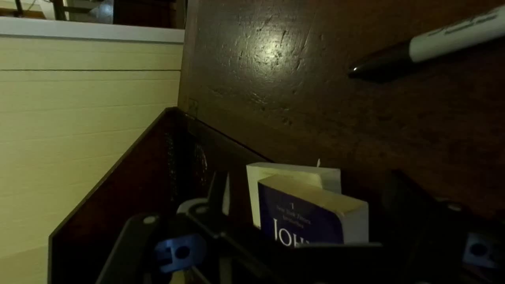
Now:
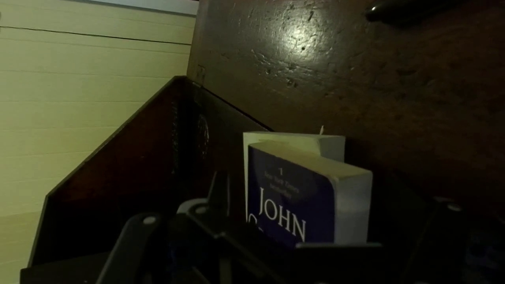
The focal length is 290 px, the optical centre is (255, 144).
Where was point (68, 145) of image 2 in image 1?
[57, 180]
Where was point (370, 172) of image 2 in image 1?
[366, 203]
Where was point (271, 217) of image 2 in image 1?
[286, 243]
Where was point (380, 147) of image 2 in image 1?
[369, 178]
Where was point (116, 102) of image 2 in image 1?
[103, 133]
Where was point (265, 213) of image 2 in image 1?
[280, 240]
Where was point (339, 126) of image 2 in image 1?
[333, 159]
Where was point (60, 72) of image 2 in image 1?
[44, 109]
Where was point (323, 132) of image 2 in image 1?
[320, 165]
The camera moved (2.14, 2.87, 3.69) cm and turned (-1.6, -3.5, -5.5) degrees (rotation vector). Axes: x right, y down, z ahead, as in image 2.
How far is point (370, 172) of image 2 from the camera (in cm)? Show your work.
Match in image 1: (366, 203)
Lens distortion: small
With the camera's turn undone = (366, 203) rotated by (1.6, 3.5, 5.5) degrees = (380, 207)
Shift in y = 207 − 172 = 35 px
Pixels from centre = 207 − 144 = 63 px
Depth = (focal length × move down − pixels from centre × move ahead) ÷ shift = (290 × 2.87 − 63 × 3.69) ÷ 35 = (832.3 − 232.47) ÷ 35 = 599.83 ÷ 35 = 17.1 cm
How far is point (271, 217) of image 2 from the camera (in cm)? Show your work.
Match in image 1: (286, 243)
Lens distortion: small
With the camera's turn undone = (286, 243) rotated by (1.6, 3.5, 5.5) degrees = (294, 238)
Shift in x = 294 − 271 = 23 px
Pixels from centre = 294 − 255 = 39 px
Depth = (focal length × move right − pixels from centre × move ahead) ÷ shift = (290 × 2.14 − 39 × 3.69) ÷ 23 = (620.6 − 143.91) ÷ 23 = 476.69 ÷ 23 = 20.7 cm
